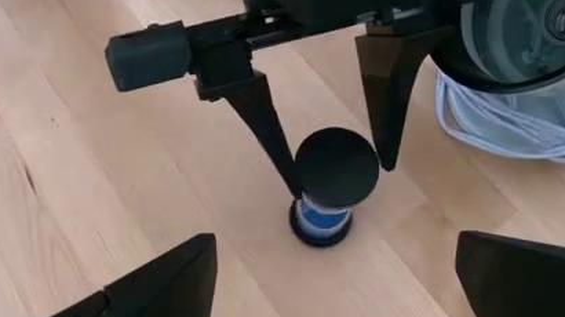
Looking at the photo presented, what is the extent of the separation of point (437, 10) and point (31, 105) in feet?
1.097

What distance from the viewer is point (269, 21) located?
21.0 cm

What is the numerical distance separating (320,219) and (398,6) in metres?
0.169

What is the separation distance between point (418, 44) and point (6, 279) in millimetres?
320

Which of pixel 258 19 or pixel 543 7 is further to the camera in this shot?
pixel 543 7

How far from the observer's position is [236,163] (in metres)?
0.354

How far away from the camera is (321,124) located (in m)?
0.364

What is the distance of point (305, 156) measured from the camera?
0.239 meters

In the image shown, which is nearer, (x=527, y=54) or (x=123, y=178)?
(x=527, y=54)

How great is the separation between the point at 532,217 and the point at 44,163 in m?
0.379

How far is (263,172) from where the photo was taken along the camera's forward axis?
0.349m

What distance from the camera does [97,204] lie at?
1.133 ft

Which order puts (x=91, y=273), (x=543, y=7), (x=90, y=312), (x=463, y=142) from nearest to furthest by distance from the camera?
(x=90, y=312) → (x=543, y=7) → (x=91, y=273) → (x=463, y=142)

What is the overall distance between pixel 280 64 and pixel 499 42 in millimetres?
173

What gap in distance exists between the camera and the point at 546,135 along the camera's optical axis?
0.306m

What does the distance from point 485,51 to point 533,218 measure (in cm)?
13.1

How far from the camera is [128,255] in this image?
0.328 m

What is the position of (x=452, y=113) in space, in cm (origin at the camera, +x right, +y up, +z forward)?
(13.9, 3.6, 36.0)

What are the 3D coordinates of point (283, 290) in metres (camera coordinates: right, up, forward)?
(0.001, -0.093, 0.312)

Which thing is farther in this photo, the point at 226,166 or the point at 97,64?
the point at 97,64

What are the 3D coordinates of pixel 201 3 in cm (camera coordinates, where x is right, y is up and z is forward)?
(-7.3, 14.2, 42.1)

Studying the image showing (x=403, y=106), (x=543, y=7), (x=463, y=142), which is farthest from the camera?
(x=463, y=142)

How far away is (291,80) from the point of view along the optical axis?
0.382 m
